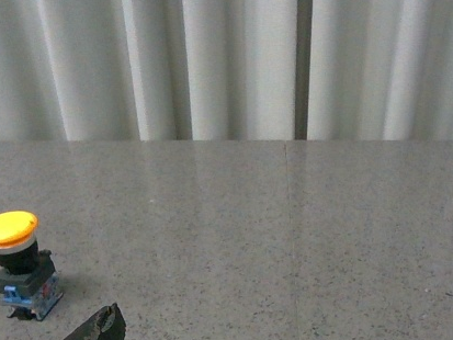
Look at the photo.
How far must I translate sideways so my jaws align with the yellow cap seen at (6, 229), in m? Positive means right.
-0.175

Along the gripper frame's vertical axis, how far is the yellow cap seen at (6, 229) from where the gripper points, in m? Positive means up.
-0.085

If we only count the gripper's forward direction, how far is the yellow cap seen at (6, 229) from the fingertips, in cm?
17.4

